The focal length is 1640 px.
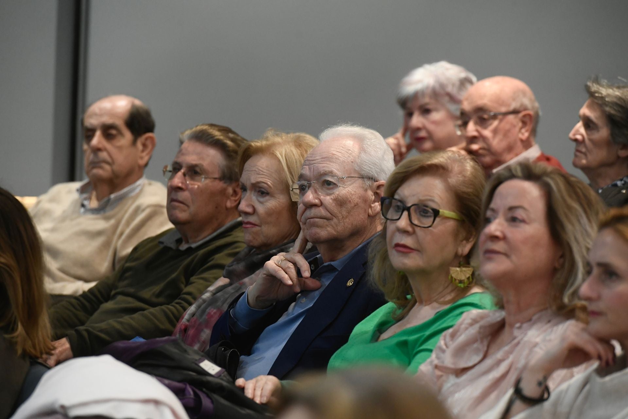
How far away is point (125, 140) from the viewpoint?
9.12 meters

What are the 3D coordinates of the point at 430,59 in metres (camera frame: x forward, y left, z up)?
(9.13, -0.65, 0.84)

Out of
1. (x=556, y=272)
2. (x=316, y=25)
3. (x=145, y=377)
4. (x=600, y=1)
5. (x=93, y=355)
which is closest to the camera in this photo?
(x=145, y=377)

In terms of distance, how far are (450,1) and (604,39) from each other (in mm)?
1113

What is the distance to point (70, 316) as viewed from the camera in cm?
736

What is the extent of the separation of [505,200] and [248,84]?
6689 mm

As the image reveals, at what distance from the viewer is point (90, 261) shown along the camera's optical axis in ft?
27.2

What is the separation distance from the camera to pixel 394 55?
9.43 meters

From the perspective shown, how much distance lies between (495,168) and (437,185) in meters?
3.03

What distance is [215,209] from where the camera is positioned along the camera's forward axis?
728 centimetres

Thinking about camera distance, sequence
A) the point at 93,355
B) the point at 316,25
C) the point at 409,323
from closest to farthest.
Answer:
1. the point at 409,323
2. the point at 93,355
3. the point at 316,25

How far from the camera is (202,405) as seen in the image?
3.74 meters

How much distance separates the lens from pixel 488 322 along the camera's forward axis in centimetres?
382

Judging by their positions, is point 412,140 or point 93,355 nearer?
point 93,355

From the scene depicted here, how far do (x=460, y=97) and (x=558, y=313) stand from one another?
16.3 feet

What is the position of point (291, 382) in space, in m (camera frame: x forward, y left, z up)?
(4.68, 0.06, -0.49)

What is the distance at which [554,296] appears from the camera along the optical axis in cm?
358

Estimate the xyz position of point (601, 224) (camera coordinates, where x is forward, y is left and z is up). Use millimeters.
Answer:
(3074, -539, -29)

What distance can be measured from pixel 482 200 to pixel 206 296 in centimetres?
240

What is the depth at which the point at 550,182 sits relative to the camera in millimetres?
3672

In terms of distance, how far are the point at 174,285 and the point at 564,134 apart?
258 cm

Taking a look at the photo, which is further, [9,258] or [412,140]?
[412,140]

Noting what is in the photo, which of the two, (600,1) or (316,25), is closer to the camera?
(600,1)
